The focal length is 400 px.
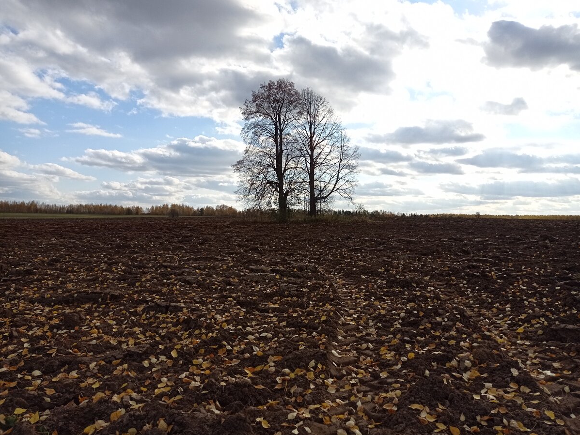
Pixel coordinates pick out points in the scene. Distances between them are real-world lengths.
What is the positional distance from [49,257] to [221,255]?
536 centimetres

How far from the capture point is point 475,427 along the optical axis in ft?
14.0

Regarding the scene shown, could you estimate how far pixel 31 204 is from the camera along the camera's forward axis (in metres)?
40.4

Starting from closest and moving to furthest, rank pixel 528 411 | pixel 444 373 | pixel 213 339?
pixel 528 411 → pixel 444 373 → pixel 213 339

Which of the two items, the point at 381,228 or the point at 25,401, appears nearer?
the point at 25,401

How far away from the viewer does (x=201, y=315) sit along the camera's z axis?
301 inches

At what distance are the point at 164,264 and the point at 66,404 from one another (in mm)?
7419

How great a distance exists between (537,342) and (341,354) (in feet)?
11.1

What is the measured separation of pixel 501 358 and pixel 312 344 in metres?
2.78

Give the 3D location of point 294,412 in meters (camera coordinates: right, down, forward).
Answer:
(0.05, 2.25, 4.58)

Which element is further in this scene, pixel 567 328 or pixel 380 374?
pixel 567 328

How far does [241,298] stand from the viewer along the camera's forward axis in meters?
8.96

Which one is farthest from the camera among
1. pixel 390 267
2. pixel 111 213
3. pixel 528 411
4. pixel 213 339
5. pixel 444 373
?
pixel 111 213

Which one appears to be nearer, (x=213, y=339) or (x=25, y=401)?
(x=25, y=401)

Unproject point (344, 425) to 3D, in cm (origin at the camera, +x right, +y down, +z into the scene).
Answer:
(61, 234, 446)

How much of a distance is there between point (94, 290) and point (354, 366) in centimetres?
639

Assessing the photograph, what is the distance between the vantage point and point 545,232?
57.6 ft

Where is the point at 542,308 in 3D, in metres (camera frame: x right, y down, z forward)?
(5.10, 1.84, 8.00)

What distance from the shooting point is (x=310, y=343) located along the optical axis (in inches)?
251

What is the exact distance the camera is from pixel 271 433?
167 inches

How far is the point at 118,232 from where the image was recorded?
1845 cm

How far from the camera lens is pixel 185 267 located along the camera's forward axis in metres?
11.8

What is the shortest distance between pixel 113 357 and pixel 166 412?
2.15 metres
